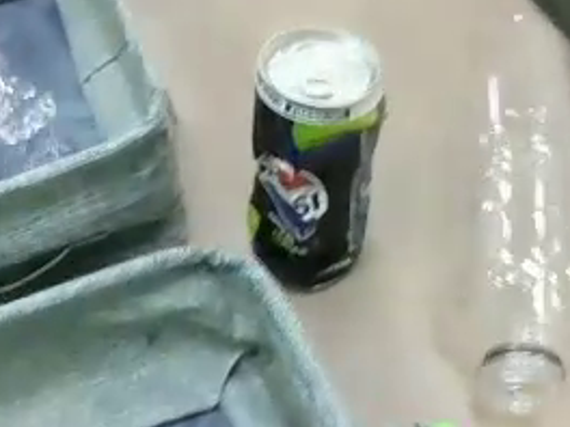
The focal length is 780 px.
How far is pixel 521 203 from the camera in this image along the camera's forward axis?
377 millimetres

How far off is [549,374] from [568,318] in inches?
1.18

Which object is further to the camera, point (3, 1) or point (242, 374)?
point (3, 1)

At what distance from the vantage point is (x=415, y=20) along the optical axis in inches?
22.18

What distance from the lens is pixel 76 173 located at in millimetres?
344

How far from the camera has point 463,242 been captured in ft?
1.447

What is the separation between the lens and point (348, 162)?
35.0 centimetres

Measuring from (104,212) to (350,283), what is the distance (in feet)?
0.451

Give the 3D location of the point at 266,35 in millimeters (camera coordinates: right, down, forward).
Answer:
(-11, -125, 544)

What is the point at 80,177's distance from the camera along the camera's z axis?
349mm

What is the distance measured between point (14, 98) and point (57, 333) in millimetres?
202

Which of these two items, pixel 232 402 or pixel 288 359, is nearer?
pixel 288 359

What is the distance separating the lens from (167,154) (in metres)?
0.375

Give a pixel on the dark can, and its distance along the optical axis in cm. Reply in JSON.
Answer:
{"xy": [314, 158], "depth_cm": 34.2}

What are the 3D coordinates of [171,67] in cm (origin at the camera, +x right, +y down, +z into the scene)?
(-7.5, -9.9, 51.9)

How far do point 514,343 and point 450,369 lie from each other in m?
0.062

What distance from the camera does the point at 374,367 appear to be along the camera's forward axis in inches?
15.36

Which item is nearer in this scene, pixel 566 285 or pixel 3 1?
pixel 566 285
